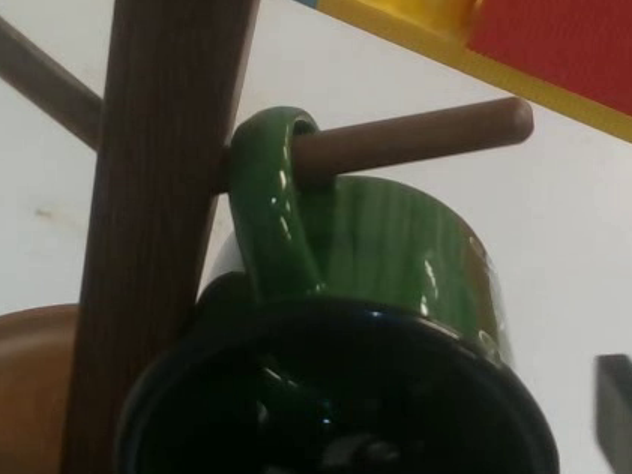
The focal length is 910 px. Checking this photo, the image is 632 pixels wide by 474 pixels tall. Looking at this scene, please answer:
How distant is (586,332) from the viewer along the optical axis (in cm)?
40.2

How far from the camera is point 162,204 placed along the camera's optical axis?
180mm

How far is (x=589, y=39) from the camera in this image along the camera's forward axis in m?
0.787

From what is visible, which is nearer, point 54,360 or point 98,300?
point 98,300

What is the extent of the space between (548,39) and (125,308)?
2.231 feet

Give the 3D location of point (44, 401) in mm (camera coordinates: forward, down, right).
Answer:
(282, 50, -83)

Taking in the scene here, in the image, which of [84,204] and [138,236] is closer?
[138,236]

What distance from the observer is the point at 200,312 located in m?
0.199

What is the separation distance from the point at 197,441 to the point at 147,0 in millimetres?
90

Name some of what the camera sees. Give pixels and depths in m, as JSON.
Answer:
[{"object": "peg", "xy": [415, 143], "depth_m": 0.176}, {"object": "wooden mug tree", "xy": [167, 165], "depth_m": 0.175}]

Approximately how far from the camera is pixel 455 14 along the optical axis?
2.780 feet

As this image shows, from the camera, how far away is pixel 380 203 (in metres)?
0.195

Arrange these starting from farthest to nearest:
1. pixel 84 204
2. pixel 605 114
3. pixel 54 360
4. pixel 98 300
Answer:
1. pixel 605 114
2. pixel 84 204
3. pixel 54 360
4. pixel 98 300

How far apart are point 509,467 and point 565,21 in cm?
67.5

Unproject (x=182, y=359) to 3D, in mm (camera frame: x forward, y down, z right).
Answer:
(170, 23, -25)

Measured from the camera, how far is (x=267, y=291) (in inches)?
6.71

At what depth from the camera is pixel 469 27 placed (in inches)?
33.45
